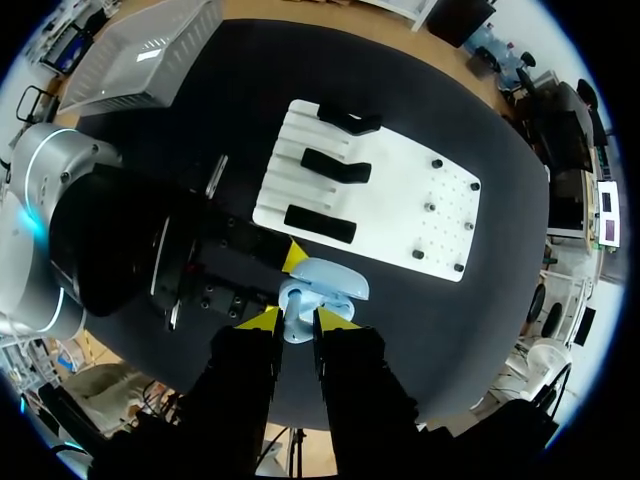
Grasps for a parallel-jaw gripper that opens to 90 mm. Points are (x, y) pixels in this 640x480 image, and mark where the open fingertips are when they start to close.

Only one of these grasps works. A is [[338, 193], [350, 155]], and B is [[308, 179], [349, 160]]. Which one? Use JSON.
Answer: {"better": "A", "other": "finger_hits_object"}

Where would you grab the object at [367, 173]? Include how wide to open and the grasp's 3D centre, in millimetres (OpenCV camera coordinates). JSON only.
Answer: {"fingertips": [[327, 189], [337, 153]], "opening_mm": 42, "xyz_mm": [27, -67, 219]}

